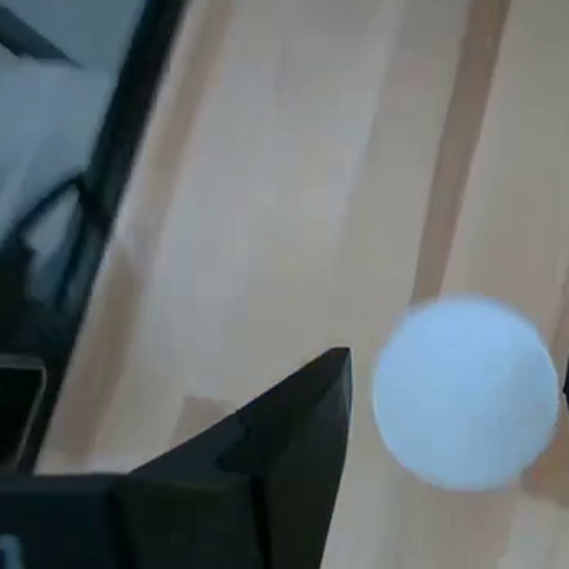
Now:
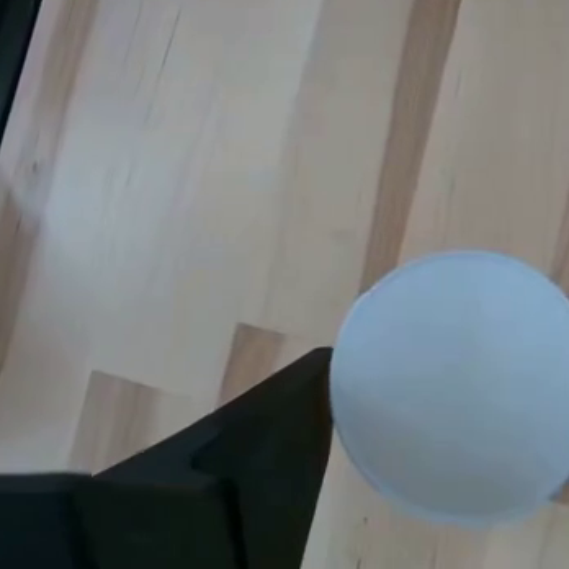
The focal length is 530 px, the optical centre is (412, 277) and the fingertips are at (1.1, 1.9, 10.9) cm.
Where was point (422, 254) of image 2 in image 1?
[445, 302]
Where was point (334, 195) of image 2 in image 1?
[382, 259]
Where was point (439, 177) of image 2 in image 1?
[466, 247]
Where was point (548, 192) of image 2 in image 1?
[553, 259]
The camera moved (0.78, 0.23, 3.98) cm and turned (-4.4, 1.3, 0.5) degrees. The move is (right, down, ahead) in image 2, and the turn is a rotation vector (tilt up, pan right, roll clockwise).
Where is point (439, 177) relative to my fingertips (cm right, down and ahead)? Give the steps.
Same point in image 1: (466, 247)
Lens distortion: small
Without the rotation = (466, 247) rotated by (4.4, -1.3, -0.5) degrees = (454, 206)
Shift in y = 206 - 177 = 29 px
Pixels from centre = 206 - 277 = -71 px
Depth = (focal length * move down - pixels from centre * move ahead) / shift = (530 * 0.23 - (-71) * 3.98) / 29 = (121.9 - (-282.58)) / 29 = 404.48 / 29 = 13.9 cm
Right of the camera = (x - centre x) * depth / focal length = (439 - 412) * 13.9 / 530 = 0.7 cm
Down from the camera = (y - centre y) * depth / focal length = (177 - 277) * 13.9 / 530 = -2.6 cm
From the fingertips = (right, down, depth) - fingertips = (0.7, -2.6, 13.9) - (1.1, 1.9, 10.9) = (-0.4, -4.5, 3.0) cm
Is that point where the fingertips would close? no
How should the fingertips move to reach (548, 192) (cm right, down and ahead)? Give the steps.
Same point in image 1: (553, 259)
Lens distortion: small
Without the rotation = (553, 259) rotated by (4.4, -1.3, -0.5) degrees = (541, 217)
Shift in y = 217 - 192 = 25 px
Pixels from centre = 217 - 277 = -60 px
Depth = (focal length * move down - pixels from centre * move ahead) / shift = (530 * 0.23 - (-60) * 3.98) / 25 = (121.9 - (-238.8)) / 25 = 360.7 / 25 = 14.4 cm
Right of the camera = (x - centre x) * depth / focal length = (548 - 412) * 14.4 / 530 = 3.7 cm
Down from the camera = (y - centre y) * depth / focal length = (192 - 277) * 14.4 / 530 = -2.3 cm
From the fingertips = (right, down, depth) - fingertips = (3.7, -2.3, 14.4) - (1.1, 1.9, 10.9) = (2.6, -4.2, 3.5) cm
Is that point where the fingertips would close? no
